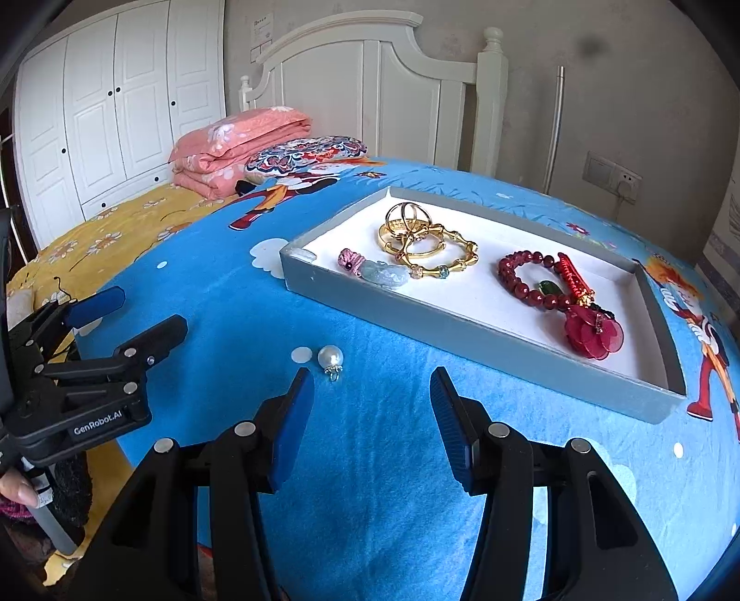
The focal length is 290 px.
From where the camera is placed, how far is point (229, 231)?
0.952ft

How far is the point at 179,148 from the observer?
1017 millimetres

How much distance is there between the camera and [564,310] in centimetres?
17.7

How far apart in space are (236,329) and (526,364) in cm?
17.9

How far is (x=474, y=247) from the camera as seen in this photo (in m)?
0.237

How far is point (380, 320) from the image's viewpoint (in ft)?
0.569

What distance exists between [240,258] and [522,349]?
24.0 centimetres

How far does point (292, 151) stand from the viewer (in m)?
0.703

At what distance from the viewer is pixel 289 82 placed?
3.327 feet

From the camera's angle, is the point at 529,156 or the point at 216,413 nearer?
the point at 216,413

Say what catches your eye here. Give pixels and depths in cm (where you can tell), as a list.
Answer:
- red bead bracelet (532, 282)
- loose pearl pendant (331, 358): 14.8 cm
- red flower charm (592, 335): 14.0 cm
- grey tray (361, 315): 17.9 cm

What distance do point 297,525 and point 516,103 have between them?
0.939 meters

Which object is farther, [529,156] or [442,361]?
[529,156]

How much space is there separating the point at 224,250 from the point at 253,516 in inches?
10.42

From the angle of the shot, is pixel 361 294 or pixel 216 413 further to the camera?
pixel 361 294

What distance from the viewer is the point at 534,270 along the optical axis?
0.736 feet

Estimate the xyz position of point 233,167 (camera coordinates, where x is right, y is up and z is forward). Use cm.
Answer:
(-51.7, 51.4, 88.3)

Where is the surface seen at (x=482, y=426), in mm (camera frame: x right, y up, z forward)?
(34, -38, 79)
